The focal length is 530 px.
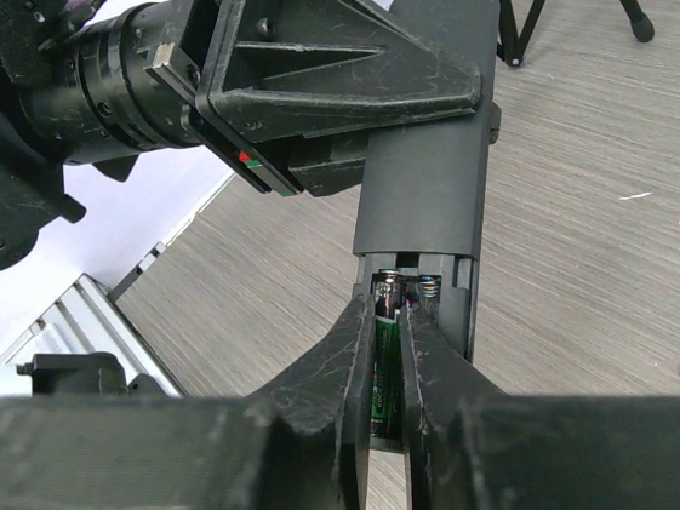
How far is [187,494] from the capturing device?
32 mm

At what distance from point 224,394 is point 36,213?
0.970ft

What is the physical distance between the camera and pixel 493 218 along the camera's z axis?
1.520 ft

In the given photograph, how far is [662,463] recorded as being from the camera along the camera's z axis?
3.0 centimetres

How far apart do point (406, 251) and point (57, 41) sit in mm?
178

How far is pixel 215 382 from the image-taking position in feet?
1.677

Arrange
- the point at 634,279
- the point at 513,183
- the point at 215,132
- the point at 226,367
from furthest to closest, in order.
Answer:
the point at 226,367 → the point at 513,183 → the point at 634,279 → the point at 215,132

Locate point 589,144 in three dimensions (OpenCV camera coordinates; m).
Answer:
(0.229, -0.101, 0.457)

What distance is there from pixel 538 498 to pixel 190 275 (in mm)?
604

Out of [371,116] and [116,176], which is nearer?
[371,116]

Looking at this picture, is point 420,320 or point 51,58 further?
point 51,58

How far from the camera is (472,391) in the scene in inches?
3.26

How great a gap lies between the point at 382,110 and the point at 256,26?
0.059m

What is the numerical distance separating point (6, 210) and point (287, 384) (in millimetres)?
203

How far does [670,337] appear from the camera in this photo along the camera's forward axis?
0.343m

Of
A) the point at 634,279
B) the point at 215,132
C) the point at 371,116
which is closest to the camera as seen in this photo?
the point at 371,116

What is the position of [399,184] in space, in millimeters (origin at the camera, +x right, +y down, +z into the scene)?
(18, -20, 152)

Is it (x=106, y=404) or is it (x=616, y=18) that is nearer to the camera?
(x=106, y=404)

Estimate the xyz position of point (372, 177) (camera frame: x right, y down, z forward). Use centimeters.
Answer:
(1.0, -2.3, 15.9)

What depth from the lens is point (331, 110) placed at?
0.160 metres

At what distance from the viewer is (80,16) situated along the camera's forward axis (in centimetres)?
22.4

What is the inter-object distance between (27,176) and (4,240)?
34 millimetres

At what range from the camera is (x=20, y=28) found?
207 mm
